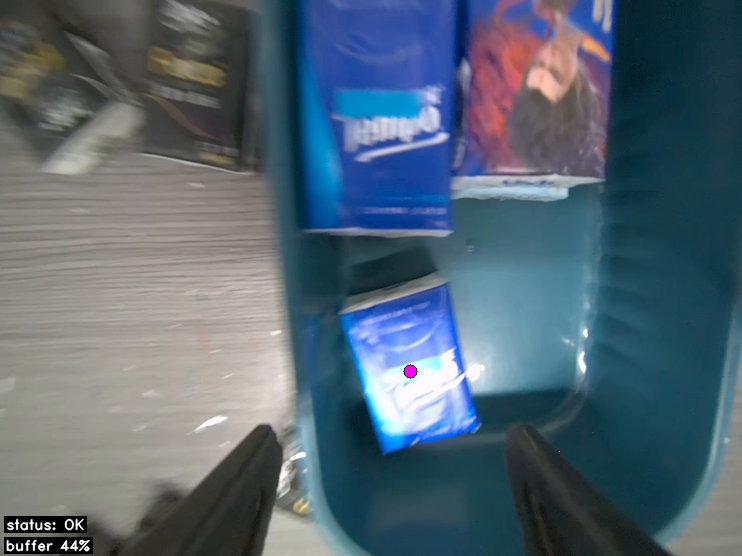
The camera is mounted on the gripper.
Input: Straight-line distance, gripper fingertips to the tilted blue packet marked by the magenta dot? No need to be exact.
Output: 0.05 m
